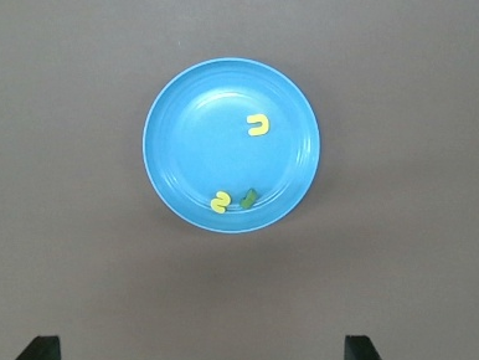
**Across, is the blue plate at x=204, y=152 bigger than 300 millimetres? (yes/no)**
no

